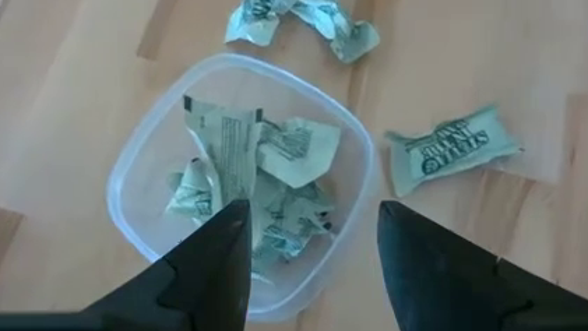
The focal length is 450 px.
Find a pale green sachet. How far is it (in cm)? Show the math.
Position in the image: (468, 141)
Opposite edges: (392, 165), (500, 124)
Size in the image = √((500 − 392)² + (165 − 124)²) = 116 px
True size ≈ 5.4 cm
Distance from the camera = focal length × true size / size in the image = 450 × 5.4 / 116 = 20.9 cm
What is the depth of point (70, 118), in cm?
23.7
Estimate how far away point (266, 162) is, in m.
0.164
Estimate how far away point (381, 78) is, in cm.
22.9
